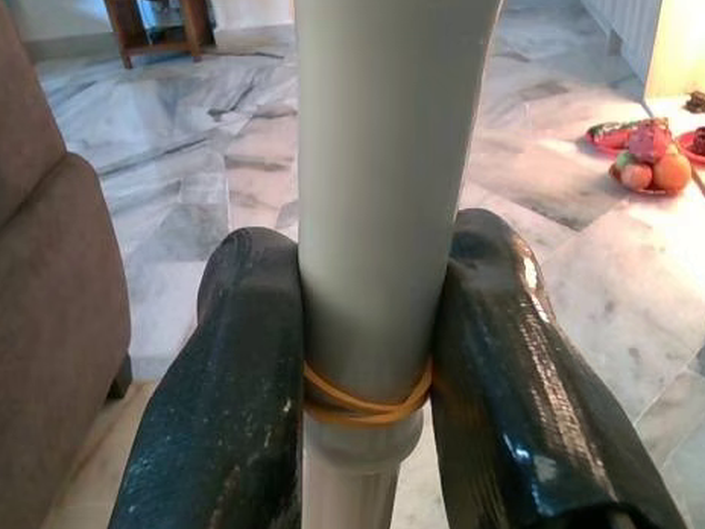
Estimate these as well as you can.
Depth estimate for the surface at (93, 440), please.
101.9 centimeters

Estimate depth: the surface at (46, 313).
75.1 centimeters

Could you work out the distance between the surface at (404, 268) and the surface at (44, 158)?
83.0 centimeters

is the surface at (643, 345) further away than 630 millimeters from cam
Yes

